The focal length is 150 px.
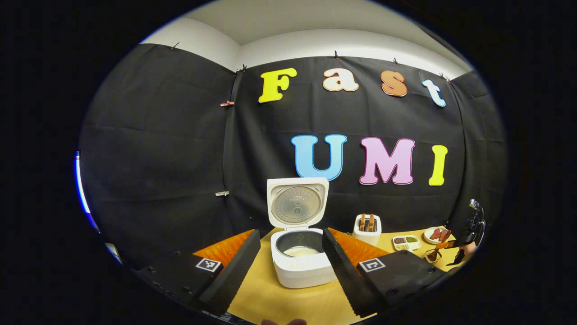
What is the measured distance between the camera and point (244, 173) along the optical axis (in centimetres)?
95.6

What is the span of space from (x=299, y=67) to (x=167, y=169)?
109.7 centimetres

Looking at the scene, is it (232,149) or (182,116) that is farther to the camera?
(232,149)

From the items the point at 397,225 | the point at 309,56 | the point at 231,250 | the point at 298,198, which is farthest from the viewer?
the point at 309,56

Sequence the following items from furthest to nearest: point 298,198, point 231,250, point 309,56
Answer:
point 309,56, point 298,198, point 231,250

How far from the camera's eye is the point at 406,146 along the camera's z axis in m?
0.627

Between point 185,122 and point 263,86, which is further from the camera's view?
point 263,86

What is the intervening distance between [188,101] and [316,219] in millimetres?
1027

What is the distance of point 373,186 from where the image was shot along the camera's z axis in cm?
71.7

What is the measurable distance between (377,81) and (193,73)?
1221mm

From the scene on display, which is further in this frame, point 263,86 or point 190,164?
point 263,86

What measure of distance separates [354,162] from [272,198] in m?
0.520

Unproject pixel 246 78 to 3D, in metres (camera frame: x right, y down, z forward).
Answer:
(-0.338, -0.769, 0.924)

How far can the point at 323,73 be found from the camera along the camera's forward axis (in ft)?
2.476

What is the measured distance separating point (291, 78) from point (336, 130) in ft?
1.679

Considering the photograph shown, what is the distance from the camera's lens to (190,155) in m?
0.705

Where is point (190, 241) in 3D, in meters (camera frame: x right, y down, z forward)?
(-0.616, 0.548, 0.615)

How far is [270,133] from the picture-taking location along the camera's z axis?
88.8 cm

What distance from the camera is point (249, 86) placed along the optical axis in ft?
3.013

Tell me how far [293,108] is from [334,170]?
0.492m

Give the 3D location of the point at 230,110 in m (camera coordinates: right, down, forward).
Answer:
(-0.445, -0.458, 0.951)

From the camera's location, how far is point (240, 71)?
36.97 inches

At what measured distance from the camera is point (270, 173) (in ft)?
2.973
